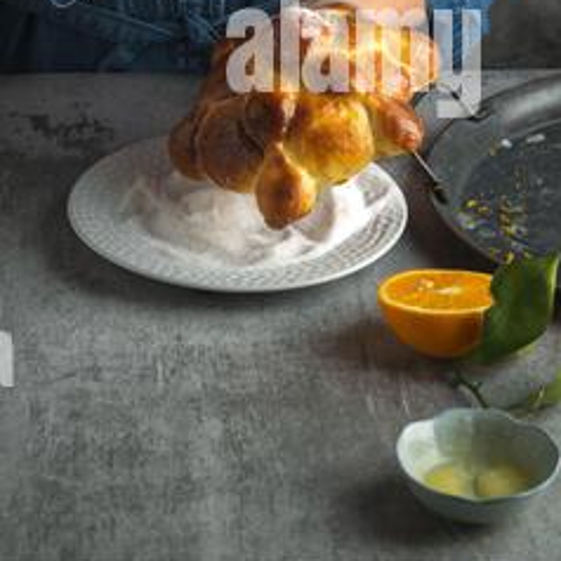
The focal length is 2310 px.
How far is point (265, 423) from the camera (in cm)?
138.0
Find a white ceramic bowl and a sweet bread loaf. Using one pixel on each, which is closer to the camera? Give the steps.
White ceramic bowl: at (484, 453), depth ≈ 132.3 cm
Sweet bread loaf: at (305, 119), depth ≈ 151.1 cm
Compare the depths: 132.3 < 151.1
Closer: white ceramic bowl
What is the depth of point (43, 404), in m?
1.395
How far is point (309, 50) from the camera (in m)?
1.533
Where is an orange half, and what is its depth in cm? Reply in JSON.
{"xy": [437, 309], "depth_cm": 142.8}
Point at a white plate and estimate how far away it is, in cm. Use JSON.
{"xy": [199, 267], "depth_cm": 150.3}
